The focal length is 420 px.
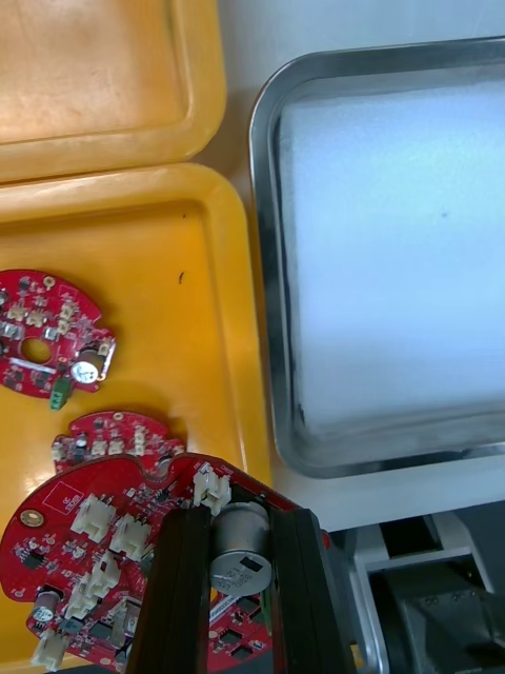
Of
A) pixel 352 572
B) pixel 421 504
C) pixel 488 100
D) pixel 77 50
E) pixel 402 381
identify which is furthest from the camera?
pixel 352 572

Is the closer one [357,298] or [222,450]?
[357,298]

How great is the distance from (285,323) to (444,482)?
21.1cm

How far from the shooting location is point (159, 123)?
0.230 m

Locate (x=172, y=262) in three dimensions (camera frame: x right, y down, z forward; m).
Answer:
(-0.044, -0.040, 0.257)

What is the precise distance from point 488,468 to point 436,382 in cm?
10.6

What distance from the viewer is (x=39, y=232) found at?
9.56 inches

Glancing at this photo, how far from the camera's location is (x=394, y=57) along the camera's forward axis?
20.3 cm

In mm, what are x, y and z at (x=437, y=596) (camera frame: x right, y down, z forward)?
(264, 366, 554)

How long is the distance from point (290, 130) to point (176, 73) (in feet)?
0.228

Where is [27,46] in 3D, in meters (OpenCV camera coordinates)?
(-0.112, -0.146, 0.212)

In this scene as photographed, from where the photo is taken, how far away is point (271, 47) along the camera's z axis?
0.224 metres

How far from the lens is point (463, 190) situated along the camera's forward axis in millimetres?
256

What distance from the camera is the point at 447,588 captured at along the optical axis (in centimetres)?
57.3

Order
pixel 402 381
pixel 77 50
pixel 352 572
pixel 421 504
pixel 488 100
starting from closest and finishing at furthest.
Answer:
pixel 77 50, pixel 488 100, pixel 402 381, pixel 421 504, pixel 352 572

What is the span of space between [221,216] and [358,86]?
11.3 cm

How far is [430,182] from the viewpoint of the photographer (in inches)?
9.95

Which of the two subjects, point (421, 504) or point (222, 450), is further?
point (421, 504)

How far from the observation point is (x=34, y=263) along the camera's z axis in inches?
9.78

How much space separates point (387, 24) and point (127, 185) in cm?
17.3

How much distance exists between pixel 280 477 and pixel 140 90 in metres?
0.278

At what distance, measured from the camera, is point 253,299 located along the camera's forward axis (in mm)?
201

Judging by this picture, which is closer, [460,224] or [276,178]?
[276,178]
